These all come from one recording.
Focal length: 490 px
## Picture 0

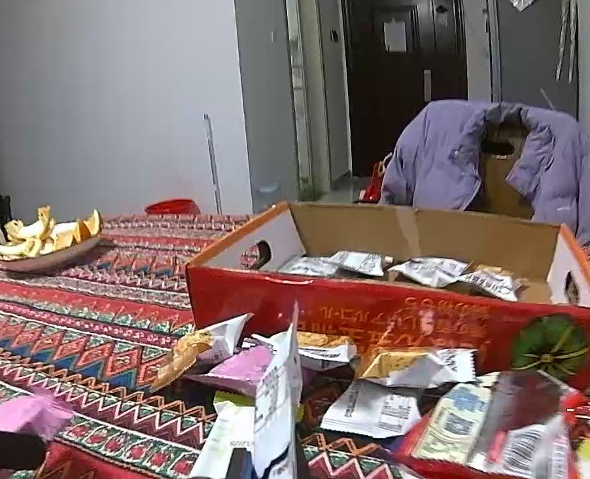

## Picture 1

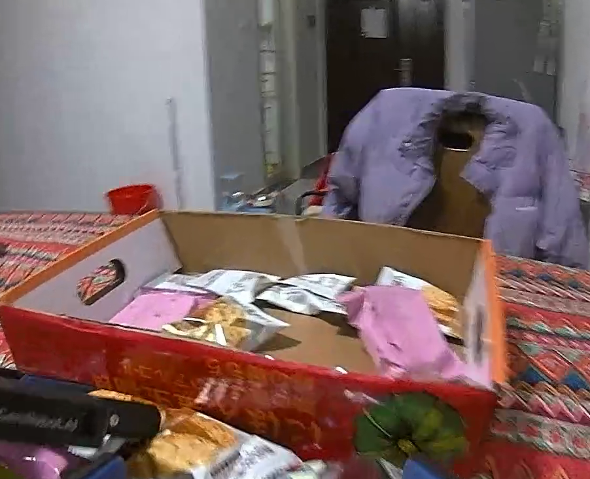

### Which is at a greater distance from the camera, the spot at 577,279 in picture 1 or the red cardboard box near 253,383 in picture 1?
spot at 577,279 in picture 1

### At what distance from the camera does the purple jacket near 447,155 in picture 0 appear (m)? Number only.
1.23

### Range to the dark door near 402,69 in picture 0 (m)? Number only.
4.57

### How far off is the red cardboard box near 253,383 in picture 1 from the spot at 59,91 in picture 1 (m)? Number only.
3.42

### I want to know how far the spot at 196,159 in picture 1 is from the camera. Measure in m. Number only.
2.92

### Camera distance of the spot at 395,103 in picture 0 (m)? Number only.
4.70

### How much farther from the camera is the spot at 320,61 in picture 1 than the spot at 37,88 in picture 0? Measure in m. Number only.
1.33

